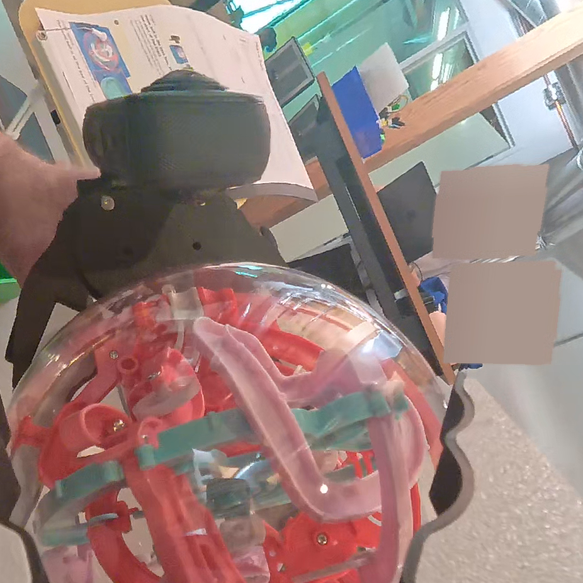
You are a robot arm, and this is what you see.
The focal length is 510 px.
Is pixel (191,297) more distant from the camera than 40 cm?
no
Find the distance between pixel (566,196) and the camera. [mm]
Somewhere near 4099 mm.
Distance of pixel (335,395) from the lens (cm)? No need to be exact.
The camera is 14 cm from pixel (335,395).
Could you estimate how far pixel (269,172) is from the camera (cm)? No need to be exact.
86 cm or so.
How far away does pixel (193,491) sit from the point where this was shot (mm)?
It's about 119 mm away.
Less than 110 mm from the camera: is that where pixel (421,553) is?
yes
